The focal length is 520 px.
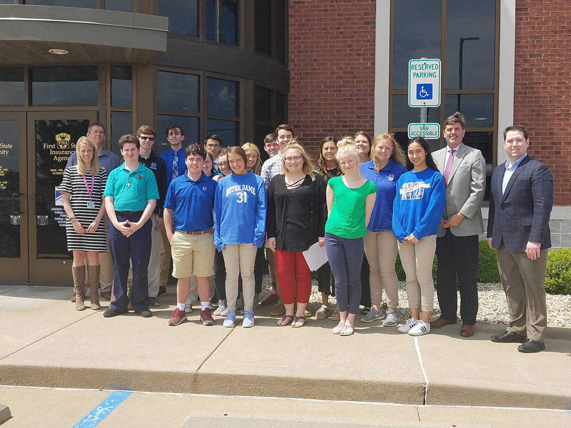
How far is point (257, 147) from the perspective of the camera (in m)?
6.43

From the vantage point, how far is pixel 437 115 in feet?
28.9

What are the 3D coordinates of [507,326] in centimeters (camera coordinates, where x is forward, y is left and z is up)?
(517, -227, -115)

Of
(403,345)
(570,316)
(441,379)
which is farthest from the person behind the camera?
(570,316)

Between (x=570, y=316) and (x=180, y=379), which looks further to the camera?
(x=570, y=316)

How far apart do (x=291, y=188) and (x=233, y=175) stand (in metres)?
0.64

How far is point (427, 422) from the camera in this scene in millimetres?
3470

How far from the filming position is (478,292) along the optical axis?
7132 millimetres

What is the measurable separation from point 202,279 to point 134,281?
864 millimetres

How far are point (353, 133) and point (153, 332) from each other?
525cm

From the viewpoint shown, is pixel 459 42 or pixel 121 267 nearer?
pixel 121 267

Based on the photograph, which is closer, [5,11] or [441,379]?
[441,379]

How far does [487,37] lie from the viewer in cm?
857

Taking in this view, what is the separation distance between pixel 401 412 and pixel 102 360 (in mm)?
2462

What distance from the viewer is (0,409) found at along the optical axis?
361 cm

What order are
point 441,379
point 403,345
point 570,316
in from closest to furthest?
point 441,379 < point 403,345 < point 570,316

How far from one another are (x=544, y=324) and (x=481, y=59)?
5.52 meters

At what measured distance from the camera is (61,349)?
4.69 meters

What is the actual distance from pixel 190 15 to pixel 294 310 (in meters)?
4.50

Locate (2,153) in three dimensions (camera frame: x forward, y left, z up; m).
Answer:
(7.36, 3.90, 0.84)

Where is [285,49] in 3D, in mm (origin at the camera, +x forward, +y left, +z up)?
(9060, -7, 2876)

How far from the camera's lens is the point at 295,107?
900 centimetres

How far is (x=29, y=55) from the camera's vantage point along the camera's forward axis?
6.79 metres
